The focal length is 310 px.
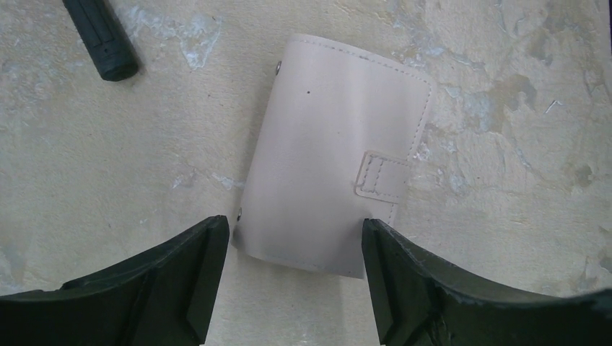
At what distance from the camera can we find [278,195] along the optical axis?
5.79 inches

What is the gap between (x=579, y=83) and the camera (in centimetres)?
18.7

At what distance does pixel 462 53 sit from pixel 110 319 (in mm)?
203

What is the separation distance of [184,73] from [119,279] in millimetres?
127

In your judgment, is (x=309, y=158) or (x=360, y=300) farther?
(x=360, y=300)

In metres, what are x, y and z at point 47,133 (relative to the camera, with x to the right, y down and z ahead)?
(-0.141, -0.022, 0.165)

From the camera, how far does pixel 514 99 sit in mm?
184

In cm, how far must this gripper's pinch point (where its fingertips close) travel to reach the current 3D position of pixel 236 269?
5.0

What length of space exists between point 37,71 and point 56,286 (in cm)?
11.6

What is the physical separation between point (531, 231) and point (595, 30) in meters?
0.128

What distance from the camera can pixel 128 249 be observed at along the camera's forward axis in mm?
168

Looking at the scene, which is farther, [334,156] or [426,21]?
[426,21]

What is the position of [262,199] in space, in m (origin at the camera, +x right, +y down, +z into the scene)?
(-0.023, 0.012, 0.148)

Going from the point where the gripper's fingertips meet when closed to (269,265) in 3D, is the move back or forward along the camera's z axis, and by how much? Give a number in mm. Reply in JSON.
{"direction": "forward", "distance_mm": 26}

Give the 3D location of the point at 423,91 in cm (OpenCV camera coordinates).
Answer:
(5.5, -3.9, 14.8)

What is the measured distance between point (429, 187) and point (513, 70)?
0.087 m

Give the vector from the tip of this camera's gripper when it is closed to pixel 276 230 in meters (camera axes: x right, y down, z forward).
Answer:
(-0.008, 0.002, 0.000)

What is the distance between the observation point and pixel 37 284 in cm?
16.5

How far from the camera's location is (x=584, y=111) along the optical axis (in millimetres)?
187

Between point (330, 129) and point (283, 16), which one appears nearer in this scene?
point (330, 129)

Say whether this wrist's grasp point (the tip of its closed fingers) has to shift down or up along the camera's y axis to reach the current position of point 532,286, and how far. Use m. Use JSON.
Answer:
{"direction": "down", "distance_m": 0.043}

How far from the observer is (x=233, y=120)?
17.2cm

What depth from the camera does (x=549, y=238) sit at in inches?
7.33

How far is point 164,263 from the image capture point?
0.287 ft

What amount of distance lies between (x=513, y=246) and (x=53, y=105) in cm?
27.2
